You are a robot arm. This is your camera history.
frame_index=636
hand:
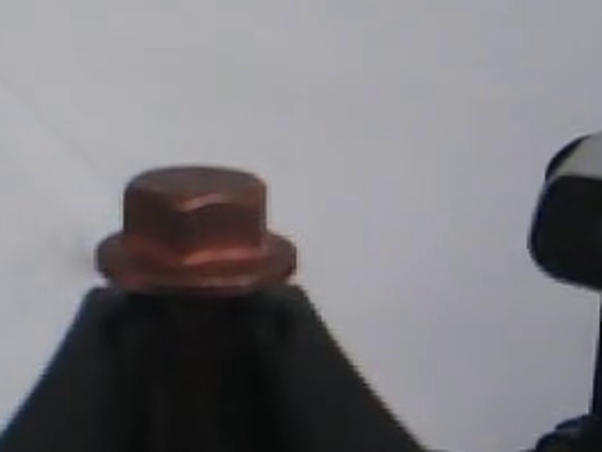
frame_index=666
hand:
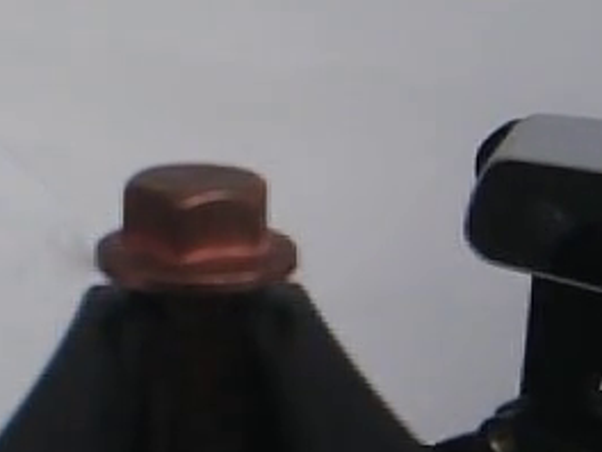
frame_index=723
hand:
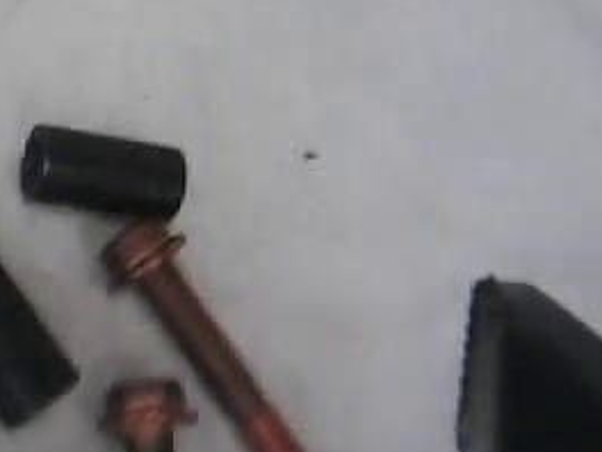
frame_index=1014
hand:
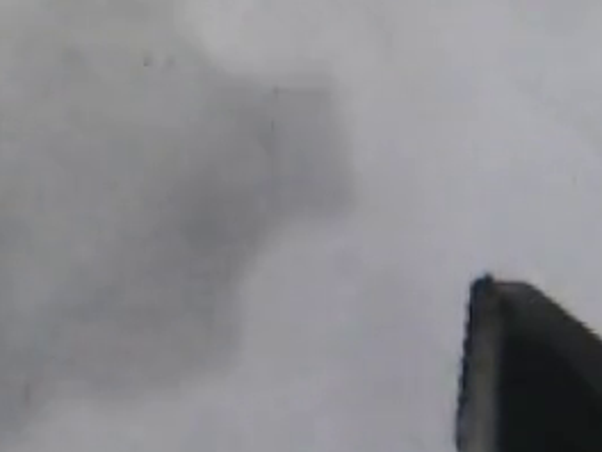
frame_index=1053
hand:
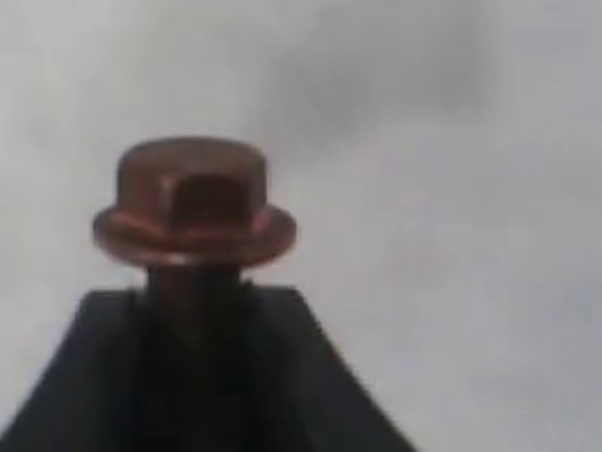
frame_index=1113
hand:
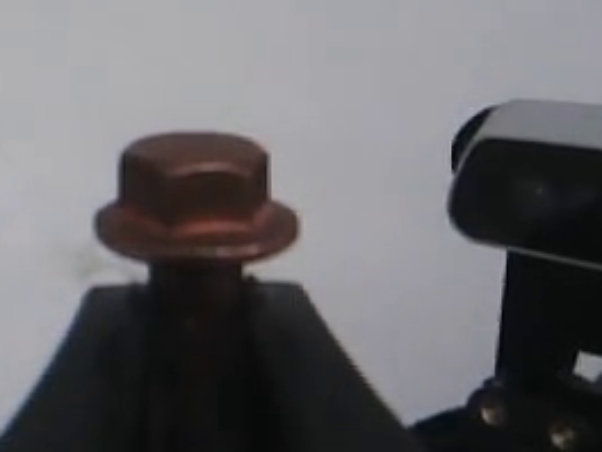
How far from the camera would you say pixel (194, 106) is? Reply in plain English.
The z-distance from the camera to pixel (194, 106) is 25.1 inches.
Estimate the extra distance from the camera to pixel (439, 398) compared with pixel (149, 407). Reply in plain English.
The depth gap between pixel (149, 407) and the farther pixel (439, 398) is 22.9 inches.
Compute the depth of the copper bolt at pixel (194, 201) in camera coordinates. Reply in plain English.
Relative to the camera, the copper bolt at pixel (194, 201) sits at a depth of 4.2 inches.
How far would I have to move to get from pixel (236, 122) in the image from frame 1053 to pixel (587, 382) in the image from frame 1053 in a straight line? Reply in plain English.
The direct distance between pixel (236, 122) in the image from frame 1053 and pixel (587, 382) in the image from frame 1053 works out to 3.8 inches.
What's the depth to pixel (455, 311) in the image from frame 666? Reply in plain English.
Pixel (455, 311) in the image from frame 666 appears at a camera distance of 26.2 inches.
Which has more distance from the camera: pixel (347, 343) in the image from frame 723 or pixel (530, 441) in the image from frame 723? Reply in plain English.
Depth comparison of pixel (530, 441) in the image from frame 723 and pixel (347, 343) in the image from frame 723: the farther is pixel (347, 343) in the image from frame 723.
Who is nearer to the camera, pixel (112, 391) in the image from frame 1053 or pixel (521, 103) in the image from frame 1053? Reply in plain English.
Looking at pixel (112, 391) in the image from frame 1053 and pixel (521, 103) in the image from frame 1053, the camera sits closer to pixel (112, 391) in the image from frame 1053.
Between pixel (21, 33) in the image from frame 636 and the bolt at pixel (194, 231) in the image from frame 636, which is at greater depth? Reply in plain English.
Of pixel (21, 33) in the image from frame 636 and the bolt at pixel (194, 231) in the image from frame 636, the camera is farther from pixel (21, 33) in the image from frame 636.
